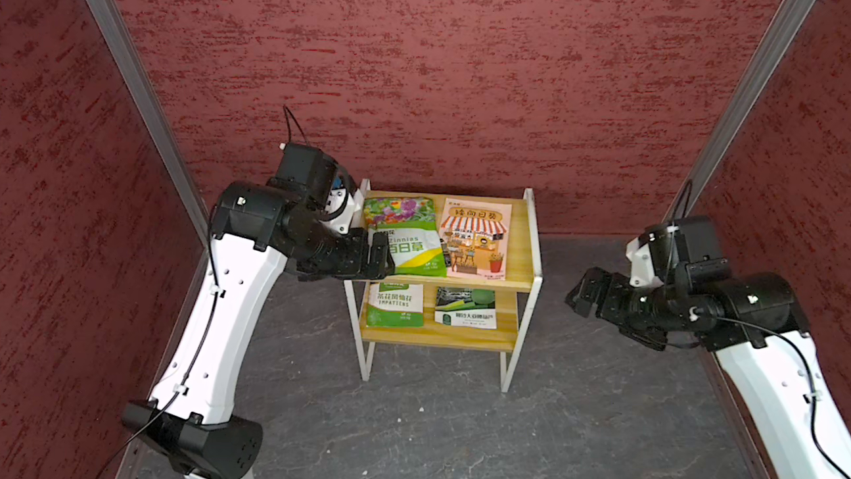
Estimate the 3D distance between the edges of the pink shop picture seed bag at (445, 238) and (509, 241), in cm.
10.2
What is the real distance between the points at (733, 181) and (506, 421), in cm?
70.5
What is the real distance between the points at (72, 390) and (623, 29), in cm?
114.2
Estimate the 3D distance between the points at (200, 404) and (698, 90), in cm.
106.2
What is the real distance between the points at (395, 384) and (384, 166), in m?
0.496
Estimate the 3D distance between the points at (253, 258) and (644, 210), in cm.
106.2
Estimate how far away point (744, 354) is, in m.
0.436
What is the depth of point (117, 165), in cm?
89.0
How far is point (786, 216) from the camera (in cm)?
87.3
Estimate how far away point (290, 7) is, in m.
0.838
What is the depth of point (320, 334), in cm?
104.4
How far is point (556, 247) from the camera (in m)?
1.231
